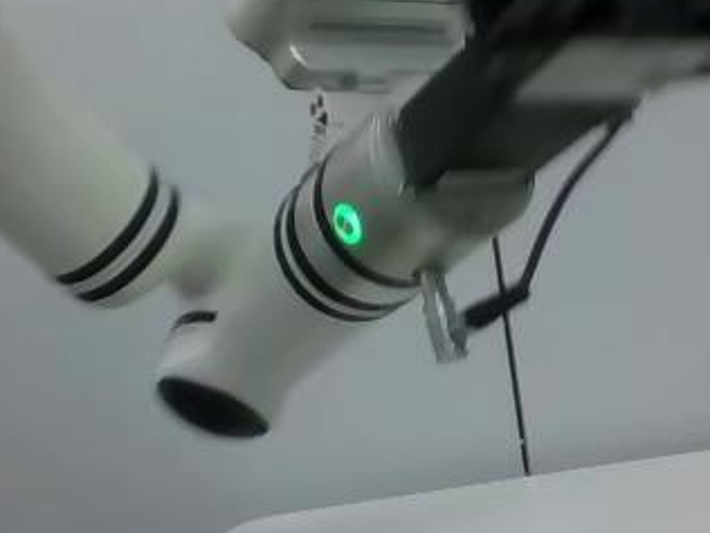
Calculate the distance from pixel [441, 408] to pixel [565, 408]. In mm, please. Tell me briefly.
Roughly 75 millimeters in a straight line.
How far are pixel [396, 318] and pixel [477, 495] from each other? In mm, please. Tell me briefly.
They're about 116 millimeters apart.
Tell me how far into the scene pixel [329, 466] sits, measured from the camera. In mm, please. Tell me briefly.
About 837 millimeters.
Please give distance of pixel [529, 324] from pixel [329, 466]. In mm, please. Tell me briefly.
150 millimeters
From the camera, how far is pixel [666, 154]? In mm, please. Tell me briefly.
Somewhere near 805 millimeters.
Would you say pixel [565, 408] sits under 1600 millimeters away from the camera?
Yes.
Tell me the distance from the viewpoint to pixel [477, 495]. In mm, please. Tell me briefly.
Depth: 787 millimeters.
